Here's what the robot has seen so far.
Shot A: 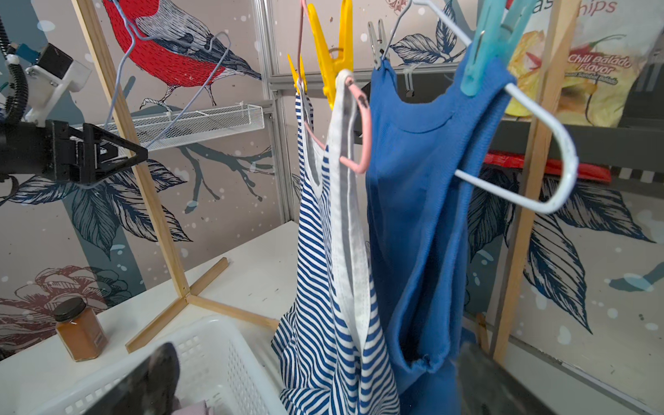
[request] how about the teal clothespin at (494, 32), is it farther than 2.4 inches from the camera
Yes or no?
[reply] yes
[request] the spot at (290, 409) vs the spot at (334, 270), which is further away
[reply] spot at (290, 409)
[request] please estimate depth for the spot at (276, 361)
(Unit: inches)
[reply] 19.3
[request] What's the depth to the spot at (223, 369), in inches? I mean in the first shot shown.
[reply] 17.5
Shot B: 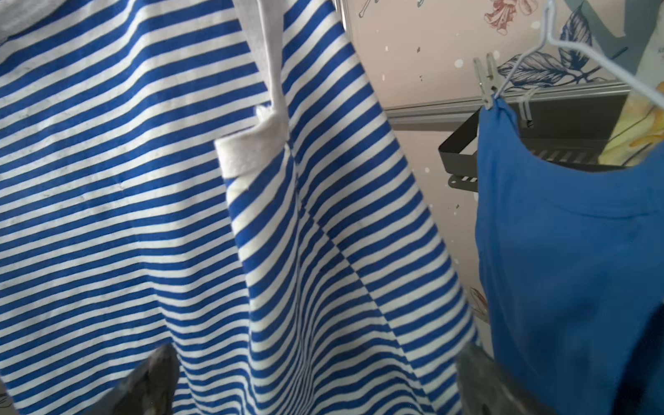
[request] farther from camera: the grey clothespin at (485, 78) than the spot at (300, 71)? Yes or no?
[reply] yes
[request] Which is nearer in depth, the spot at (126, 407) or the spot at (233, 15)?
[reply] spot at (126, 407)
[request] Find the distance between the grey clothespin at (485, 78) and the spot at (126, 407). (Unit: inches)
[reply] 15.0
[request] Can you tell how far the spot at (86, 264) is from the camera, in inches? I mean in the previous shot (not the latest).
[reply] 24.4
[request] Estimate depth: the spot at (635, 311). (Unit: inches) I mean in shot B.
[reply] 5.6
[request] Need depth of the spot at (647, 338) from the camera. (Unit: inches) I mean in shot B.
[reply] 5.7
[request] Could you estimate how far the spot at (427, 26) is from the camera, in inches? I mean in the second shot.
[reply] 22.2
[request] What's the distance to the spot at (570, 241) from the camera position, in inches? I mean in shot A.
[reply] 18.5
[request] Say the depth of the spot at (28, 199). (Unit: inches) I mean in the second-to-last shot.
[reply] 20.6
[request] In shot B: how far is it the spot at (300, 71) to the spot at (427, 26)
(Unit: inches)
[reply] 21.9
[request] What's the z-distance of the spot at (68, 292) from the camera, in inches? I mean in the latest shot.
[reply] 7.8
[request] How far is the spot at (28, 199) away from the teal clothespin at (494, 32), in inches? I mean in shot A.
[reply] 31.2
